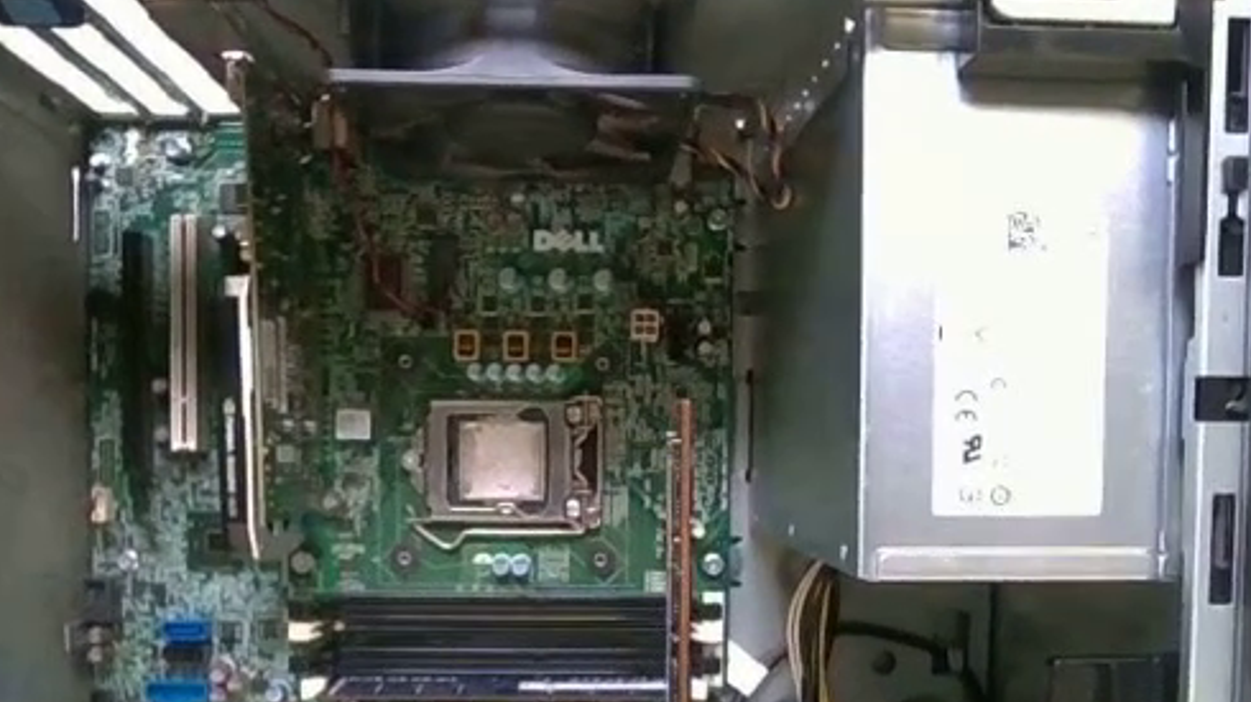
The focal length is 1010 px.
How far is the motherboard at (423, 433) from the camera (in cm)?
38.5
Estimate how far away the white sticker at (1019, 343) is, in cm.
24.7
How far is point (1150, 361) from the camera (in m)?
0.247
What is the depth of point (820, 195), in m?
0.283
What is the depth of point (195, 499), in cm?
38.3
